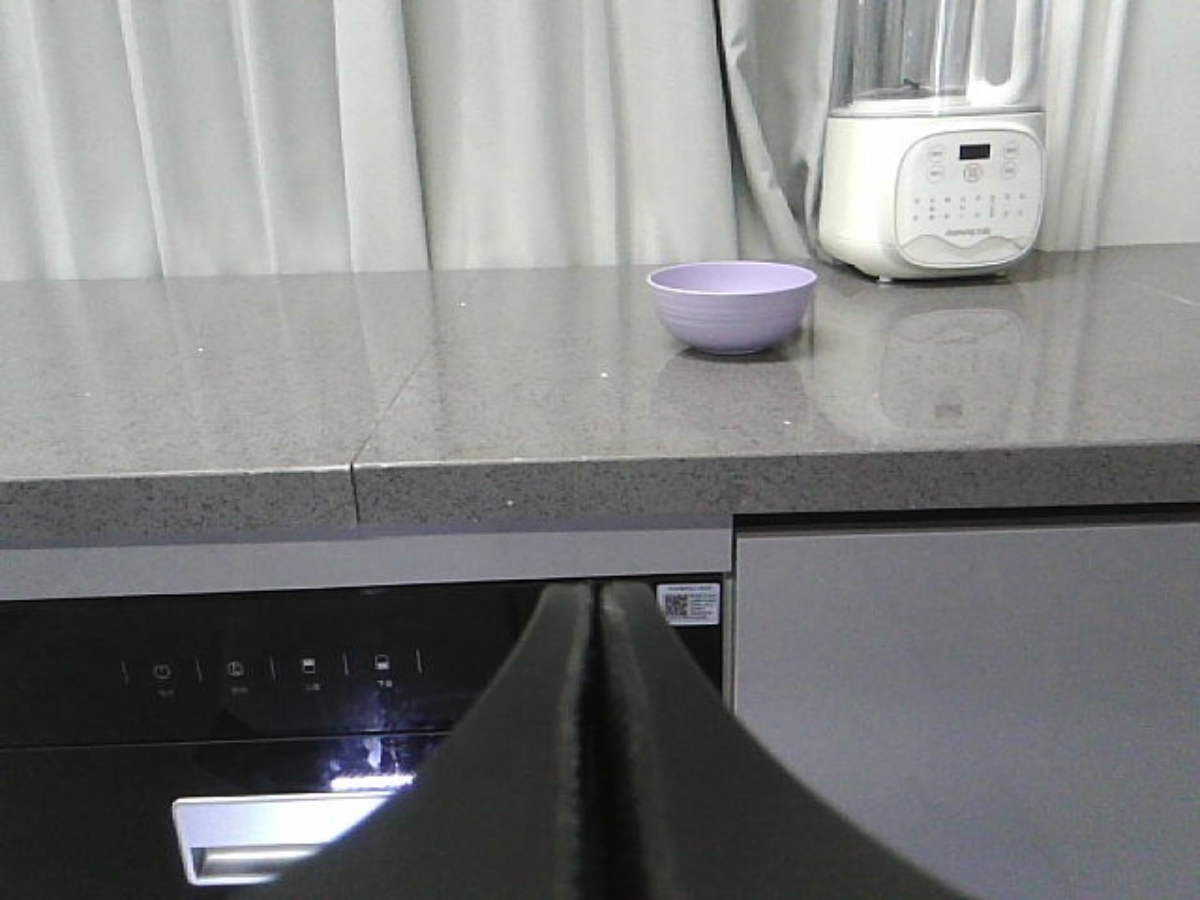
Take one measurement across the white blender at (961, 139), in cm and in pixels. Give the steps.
Physical span ≈ 21.2 cm
Opposite edges: (825, 139), (1041, 139)
Span in the image = 1041 - 825 = 216 px
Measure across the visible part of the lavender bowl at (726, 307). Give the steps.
Physical span ≈ 11.4 cm
Opposite edges: (657, 307), (807, 307)
Span in the image = 807 - 657 = 150 px
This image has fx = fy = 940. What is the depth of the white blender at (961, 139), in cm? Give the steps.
Distance = focal length * physical span / span in the image = 940 * 21.2 / 216 = 92.3 cm
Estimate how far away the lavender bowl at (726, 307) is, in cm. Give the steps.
Distance = focal length * physical span / span in the image = 940 * 11.4 / 150 = 71.4 cm
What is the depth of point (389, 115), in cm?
109.6
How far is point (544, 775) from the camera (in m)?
0.076
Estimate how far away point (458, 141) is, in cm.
113.4
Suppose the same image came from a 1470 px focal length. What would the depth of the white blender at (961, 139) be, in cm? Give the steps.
Distance = focal length * physical span / span in the image = 1470 * 21.2 / 216 = 144.3 cm
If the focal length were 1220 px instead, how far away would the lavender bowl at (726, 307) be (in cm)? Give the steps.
Distance = focal length * physical span / span in the image = 1220 * 11.4 / 150 = 92.7 cm
